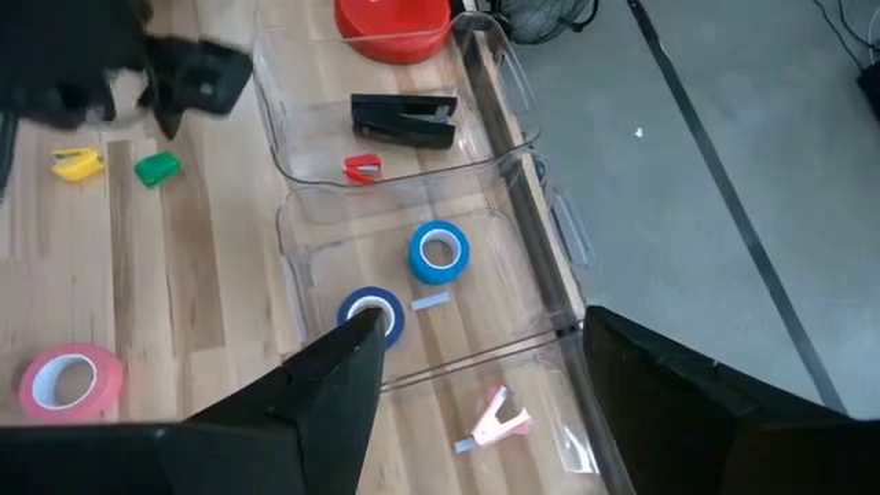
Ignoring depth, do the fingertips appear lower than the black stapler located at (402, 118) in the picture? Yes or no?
Yes.

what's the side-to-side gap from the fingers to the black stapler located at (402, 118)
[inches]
The horizontal offset in the image from the tool tip to the black stapler located at (402, 118) is 2.5 inches left.

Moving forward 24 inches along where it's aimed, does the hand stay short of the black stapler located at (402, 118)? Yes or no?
no

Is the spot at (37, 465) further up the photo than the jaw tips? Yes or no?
No.

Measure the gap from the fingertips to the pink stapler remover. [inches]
The pink stapler remover lies roughly 13.6 inches from the fingertips.

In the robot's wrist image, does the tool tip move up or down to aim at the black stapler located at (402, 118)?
To face the black stapler located at (402, 118) head-on, the arm should shift in its camera frame up.

